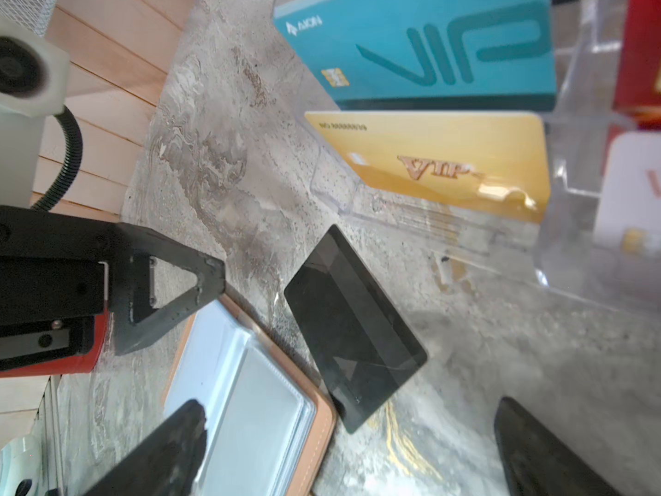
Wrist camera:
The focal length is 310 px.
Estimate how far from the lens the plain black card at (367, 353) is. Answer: 0.146 m
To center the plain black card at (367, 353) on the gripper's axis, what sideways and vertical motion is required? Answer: right: 0.011 m and down: 0.023 m
